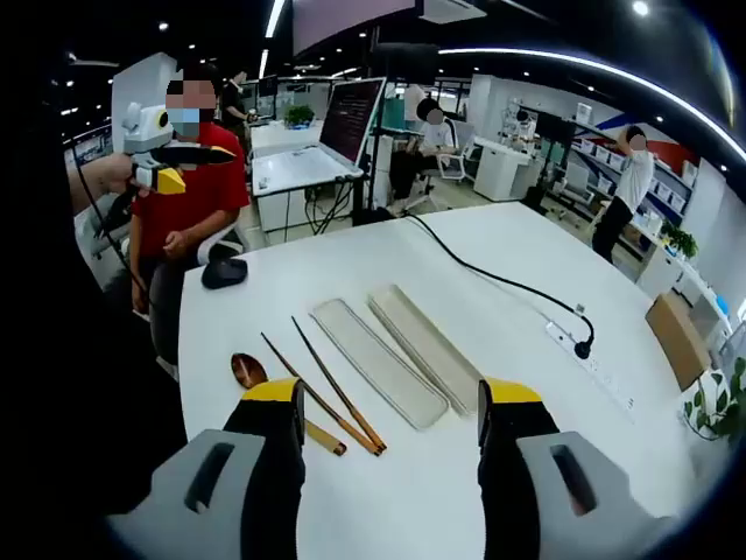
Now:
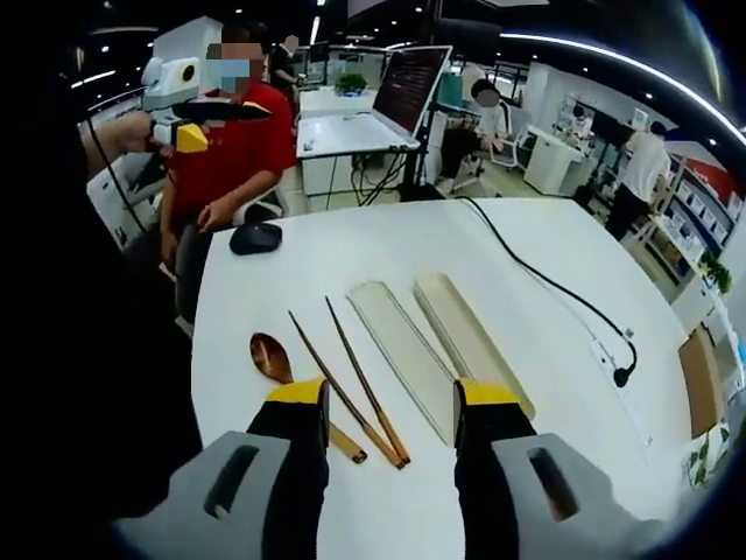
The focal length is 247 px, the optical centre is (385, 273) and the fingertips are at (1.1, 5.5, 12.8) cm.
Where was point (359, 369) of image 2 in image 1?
[328, 373]
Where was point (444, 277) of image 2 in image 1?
[395, 287]
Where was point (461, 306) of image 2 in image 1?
[411, 310]
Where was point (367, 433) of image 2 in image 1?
[343, 427]
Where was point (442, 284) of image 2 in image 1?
[393, 294]
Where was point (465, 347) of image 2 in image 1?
[421, 344]
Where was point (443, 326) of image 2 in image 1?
[398, 329]
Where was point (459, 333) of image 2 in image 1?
[414, 333]
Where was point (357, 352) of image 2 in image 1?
[324, 359]
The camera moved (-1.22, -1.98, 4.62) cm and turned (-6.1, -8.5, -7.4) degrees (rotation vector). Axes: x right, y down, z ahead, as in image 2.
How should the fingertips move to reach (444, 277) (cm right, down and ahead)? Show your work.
Same point in image 1: (395, 287)
Lens distortion: too large to triangulate
Depth ≈ 34.7 cm
Right of the camera ≈ 8.5 cm
Down from the camera ≈ 0.5 cm
Offset = (right, down, depth) - fingertips = (8.5, 0.5, 34.7) - (1.1, 5.5, 12.8) = (7.4, -5.0, 21.9) cm
Between the fingers? no
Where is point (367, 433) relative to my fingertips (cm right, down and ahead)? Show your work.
Same point in image 1: (343, 427)
Lens distortion: large, but it mostly cancels out here
With the camera's turn undone = (343, 427) rotated by (6.1, 8.5, 7.4) degrees = (365, 386)
Shift in y = 386 - 433 = -47 px
Pixels from centre = 386 - 273 = 113 px
Depth = (focal length * move down - pixels from centre * move ahead) / shift = (247 * (-1.98) - 113 * 4.62) / (-47) = (-489.06 - 522.06) / (-47) = -1011.12 / (-47) = 21.5 cm
Right of the camera ≈ -1.8 cm
Down from the camera ≈ 16.5 cm
Offset = (right, down, depth) - fingertips = (-1.8, 16.5, 21.5) - (1.1, 5.5, 12.8) = (-2.9, 11.0, 8.7) cm
Between the fingers? no
